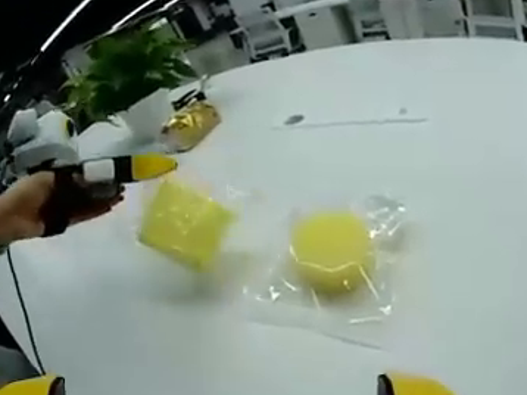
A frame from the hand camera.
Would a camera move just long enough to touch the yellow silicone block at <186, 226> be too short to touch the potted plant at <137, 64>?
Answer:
Yes
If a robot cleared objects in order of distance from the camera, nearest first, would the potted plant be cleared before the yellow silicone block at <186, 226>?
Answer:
No
